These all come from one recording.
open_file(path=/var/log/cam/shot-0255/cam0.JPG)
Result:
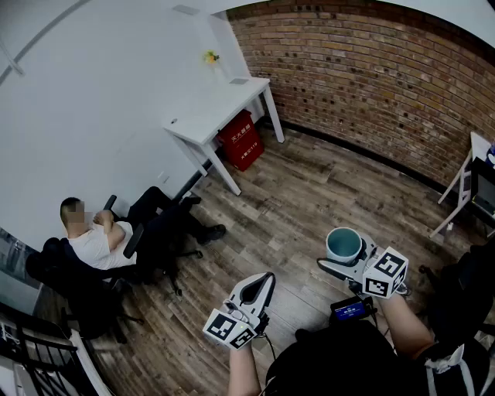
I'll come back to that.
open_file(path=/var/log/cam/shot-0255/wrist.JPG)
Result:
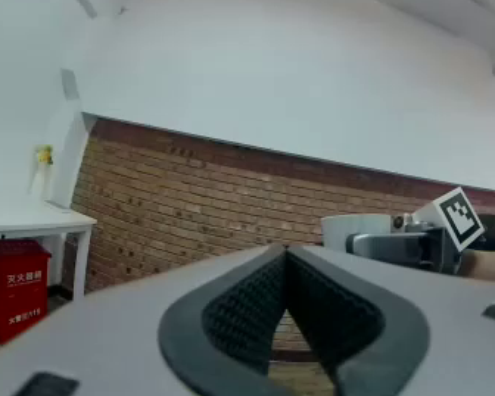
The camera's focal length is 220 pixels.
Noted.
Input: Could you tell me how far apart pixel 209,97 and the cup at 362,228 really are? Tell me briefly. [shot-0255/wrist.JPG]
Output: The real-world distance between pixel 209,97 and the cup at 362,228 is approximately 1.36 meters.
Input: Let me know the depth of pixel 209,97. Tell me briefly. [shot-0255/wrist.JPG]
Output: Along the camera's viewing axis, pixel 209,97 is 1.34 meters out.
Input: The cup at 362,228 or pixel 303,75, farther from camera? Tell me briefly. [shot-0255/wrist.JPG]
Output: Of the cup at 362,228 and pixel 303,75, the one with the larger depth is pixel 303,75.
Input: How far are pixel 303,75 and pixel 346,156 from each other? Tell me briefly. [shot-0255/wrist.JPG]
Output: The segment joining pixel 303,75 and pixel 346,156 has a length of 0.63 meters.
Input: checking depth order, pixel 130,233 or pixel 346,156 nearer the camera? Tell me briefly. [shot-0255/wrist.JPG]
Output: Between pixel 130,233 and pixel 346,156, the one closer to the camera is pixel 346,156.
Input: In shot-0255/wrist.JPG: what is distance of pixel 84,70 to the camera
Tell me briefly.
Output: The distance between the lens and pixel 84,70 is 1.27 meters.
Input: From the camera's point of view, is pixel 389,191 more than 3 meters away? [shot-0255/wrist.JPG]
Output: No
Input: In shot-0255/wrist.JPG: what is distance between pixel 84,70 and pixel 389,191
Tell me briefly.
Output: Going straight from pixel 84,70 to pixel 389,191 covers 2.38 meters.
